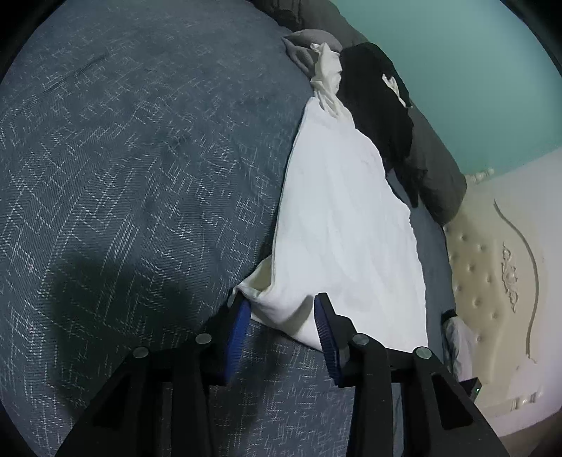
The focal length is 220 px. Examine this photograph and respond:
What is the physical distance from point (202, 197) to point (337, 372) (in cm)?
11.5

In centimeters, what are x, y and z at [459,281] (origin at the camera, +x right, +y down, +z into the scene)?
(97.4, 23.5, 87.4)

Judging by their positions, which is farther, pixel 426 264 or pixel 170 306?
pixel 426 264

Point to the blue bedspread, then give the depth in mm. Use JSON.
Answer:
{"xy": [134, 168], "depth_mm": 95}

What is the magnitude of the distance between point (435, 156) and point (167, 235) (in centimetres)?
107.2

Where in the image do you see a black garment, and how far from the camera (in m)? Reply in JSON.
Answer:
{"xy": [379, 105], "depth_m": 0.381}

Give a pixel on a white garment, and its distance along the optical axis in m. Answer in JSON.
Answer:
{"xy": [344, 225], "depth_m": 0.222}

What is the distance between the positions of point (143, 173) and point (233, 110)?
0.109 m

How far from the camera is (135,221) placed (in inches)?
3.58

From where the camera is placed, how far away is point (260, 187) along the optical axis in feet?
0.532

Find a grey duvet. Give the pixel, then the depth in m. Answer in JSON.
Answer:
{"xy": [436, 175], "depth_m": 0.791}

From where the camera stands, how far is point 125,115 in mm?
94

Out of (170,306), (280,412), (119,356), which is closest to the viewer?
(119,356)

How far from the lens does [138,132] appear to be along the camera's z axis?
10.0 centimetres

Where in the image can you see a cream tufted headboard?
(492,281)

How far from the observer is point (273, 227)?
159mm

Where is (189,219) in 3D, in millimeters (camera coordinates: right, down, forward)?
(-52, -11, 114)

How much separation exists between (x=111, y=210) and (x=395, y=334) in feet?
1.093

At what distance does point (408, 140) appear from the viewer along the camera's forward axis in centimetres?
54.9

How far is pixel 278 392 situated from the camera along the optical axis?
0.391 ft

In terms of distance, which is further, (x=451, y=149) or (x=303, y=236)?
(x=451, y=149)

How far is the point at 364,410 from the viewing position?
4.2cm
